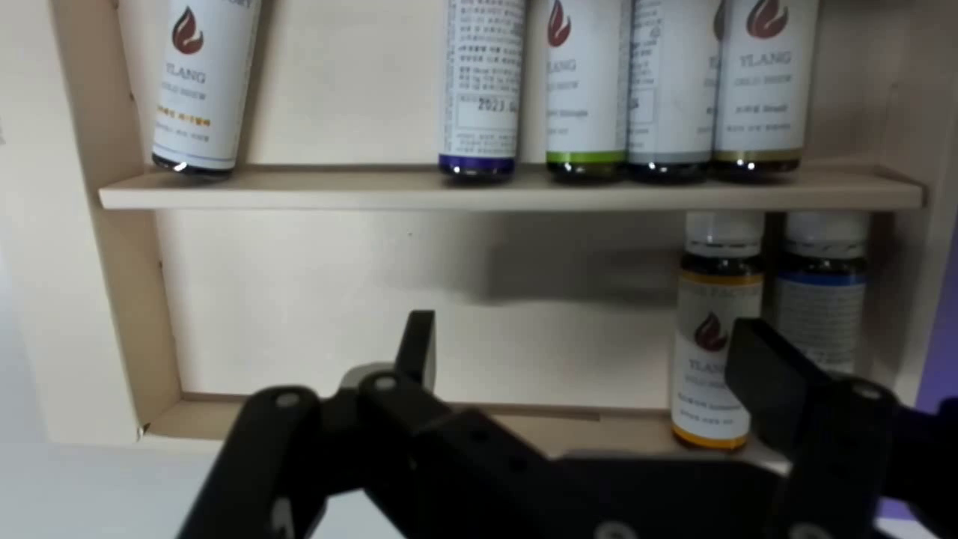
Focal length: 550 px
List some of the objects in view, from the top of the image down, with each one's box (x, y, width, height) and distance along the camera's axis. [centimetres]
- white labeled bottle: [152, 0, 110, 179], 15.9 cm
- white labeled bottle: [713, 0, 106, 173], 14.6 cm
- white labeled bottle: [629, 0, 95, 181], 14.6 cm
- white labeled bottle: [546, 0, 87, 181], 14.8 cm
- white labeled bottle: [439, 0, 87, 179], 15.6 cm
- wooden shelf: [100, 168, 823, 44], 16.0 cm
- white labeled bottle: [774, 211, 96, 163], 16.0 cm
- white labeled bottle: [671, 212, 93, 239], 16.3 cm
- wooden shelf: [140, 401, 648, 71], 19.9 cm

